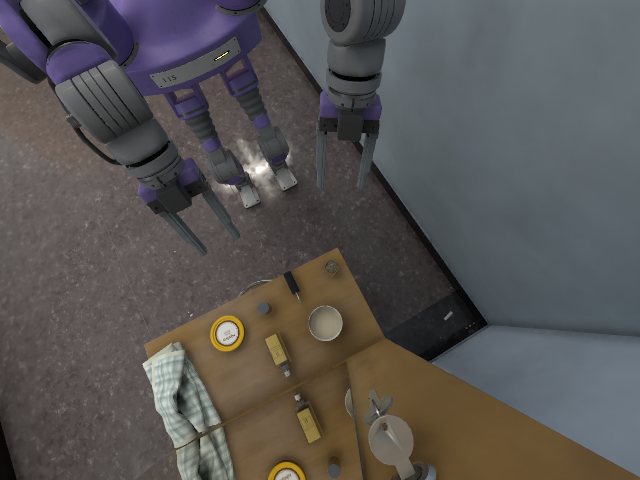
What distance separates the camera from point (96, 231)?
4.980 feet

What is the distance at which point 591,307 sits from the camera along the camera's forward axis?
69.0 centimetres

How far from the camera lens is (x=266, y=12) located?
1.694 m

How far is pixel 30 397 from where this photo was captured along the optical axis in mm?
1347

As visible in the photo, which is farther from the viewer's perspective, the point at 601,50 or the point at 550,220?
the point at 550,220

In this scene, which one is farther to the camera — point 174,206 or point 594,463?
point 174,206

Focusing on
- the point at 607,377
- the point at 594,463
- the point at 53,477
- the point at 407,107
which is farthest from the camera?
the point at 53,477

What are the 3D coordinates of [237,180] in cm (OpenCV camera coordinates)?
(-33.2, -24.0, 121.1)

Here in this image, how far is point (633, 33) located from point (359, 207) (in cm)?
110.0

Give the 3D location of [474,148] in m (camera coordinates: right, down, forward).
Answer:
(0.392, -0.232, 0.763)

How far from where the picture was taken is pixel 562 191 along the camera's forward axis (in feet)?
1.966

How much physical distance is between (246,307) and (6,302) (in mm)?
1611

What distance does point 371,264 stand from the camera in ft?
4.563

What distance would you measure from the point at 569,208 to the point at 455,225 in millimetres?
450

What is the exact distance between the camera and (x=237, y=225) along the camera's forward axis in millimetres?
1478

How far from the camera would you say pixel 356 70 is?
13.54 inches

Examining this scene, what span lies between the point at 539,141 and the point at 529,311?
22.55 inches

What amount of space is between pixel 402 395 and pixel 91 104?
41.5cm

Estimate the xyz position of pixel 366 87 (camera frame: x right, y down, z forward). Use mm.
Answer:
(56, -182, 359)

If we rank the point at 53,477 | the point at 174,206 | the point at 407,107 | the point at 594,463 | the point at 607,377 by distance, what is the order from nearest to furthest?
the point at 594,463, the point at 174,206, the point at 607,377, the point at 407,107, the point at 53,477

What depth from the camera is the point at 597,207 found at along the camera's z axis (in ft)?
1.808

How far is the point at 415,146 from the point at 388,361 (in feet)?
2.692
